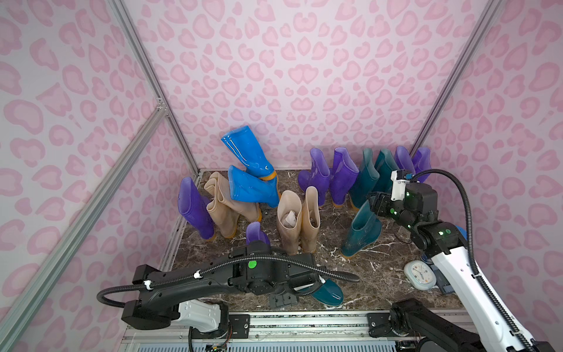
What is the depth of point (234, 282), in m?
0.365
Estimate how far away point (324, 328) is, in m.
0.746
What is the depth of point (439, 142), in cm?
100.7
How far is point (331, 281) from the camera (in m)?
0.840
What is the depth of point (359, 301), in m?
0.804
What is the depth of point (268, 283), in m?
0.376
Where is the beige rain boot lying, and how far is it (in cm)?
(290, 206), 83.4 cm
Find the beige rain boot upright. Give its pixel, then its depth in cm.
(310, 224), 70.3 cm
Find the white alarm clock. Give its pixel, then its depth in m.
(417, 275), 0.832 m
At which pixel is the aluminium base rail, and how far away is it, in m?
(310, 331), 0.742 m
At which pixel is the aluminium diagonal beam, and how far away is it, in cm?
(151, 121), 86.4 cm
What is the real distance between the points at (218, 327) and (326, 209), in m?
0.646
